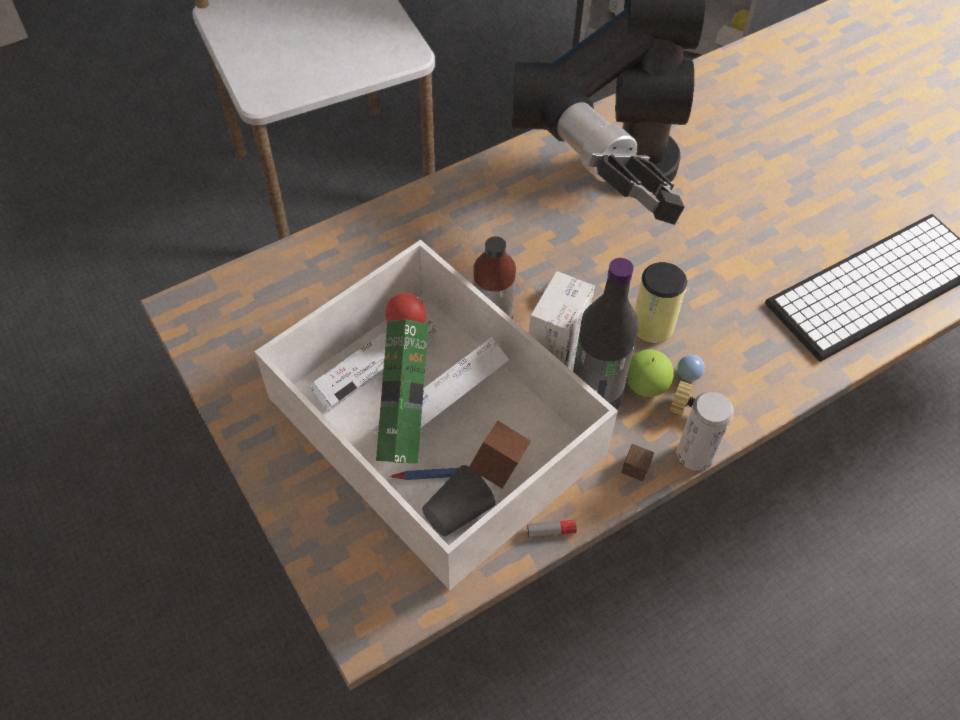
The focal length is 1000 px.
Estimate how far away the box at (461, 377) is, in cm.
144.9
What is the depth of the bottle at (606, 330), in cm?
130.4
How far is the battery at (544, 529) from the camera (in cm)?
134.7
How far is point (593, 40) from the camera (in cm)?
153.7
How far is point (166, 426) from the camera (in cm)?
217.7
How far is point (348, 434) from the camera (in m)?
1.436
